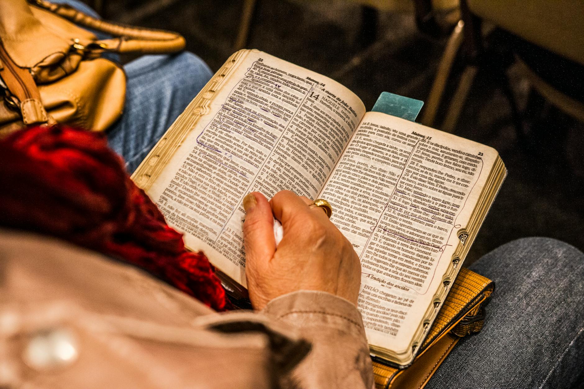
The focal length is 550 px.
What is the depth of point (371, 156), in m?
0.448
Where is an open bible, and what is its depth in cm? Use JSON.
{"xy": [333, 163], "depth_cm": 45.5}
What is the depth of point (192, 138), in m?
0.447
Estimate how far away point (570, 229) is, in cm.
67.7
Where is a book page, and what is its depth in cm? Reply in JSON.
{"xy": [404, 215], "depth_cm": 42.9}
